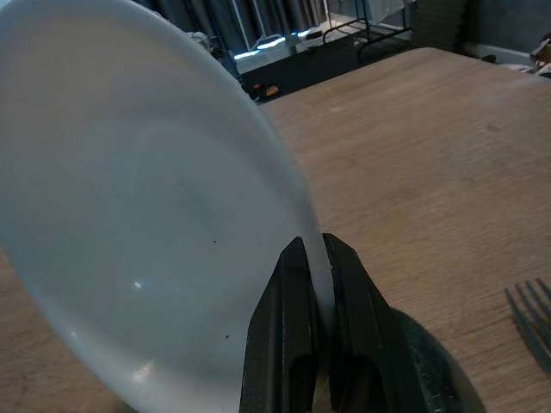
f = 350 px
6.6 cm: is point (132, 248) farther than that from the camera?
yep

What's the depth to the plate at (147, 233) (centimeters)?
about 14.4 cm

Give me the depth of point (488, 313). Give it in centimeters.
about 15.6 cm

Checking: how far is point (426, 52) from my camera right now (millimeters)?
about 406 mm

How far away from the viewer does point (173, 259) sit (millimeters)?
about 144 mm

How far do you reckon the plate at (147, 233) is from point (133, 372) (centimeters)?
about 5.7 cm

